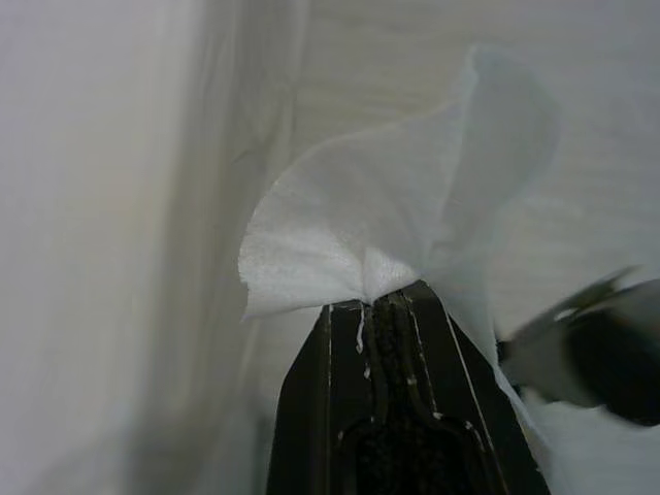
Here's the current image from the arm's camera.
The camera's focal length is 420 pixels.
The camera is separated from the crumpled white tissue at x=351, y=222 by 8.9 cm.
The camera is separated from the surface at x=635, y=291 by 31.9 cm.
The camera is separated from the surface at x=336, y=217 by 9.0 cm.
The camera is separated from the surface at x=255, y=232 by 9.6 cm.
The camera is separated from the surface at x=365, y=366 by 6.7 cm.
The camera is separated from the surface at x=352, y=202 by 9.2 cm.
